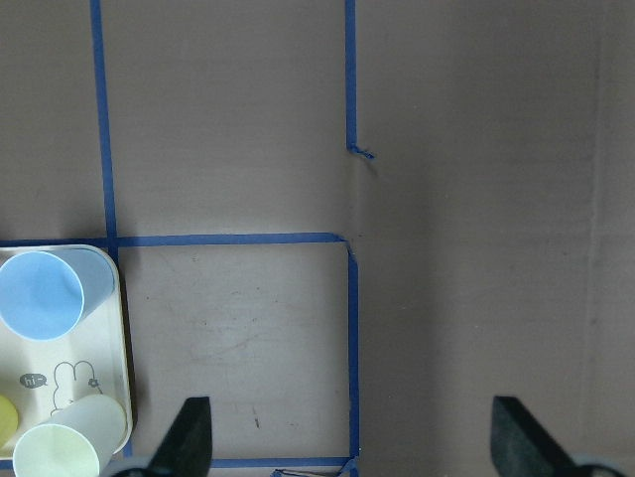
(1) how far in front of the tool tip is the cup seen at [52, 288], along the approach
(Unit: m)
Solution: 0.284
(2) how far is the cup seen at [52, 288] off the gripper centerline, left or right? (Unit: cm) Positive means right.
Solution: -27.5
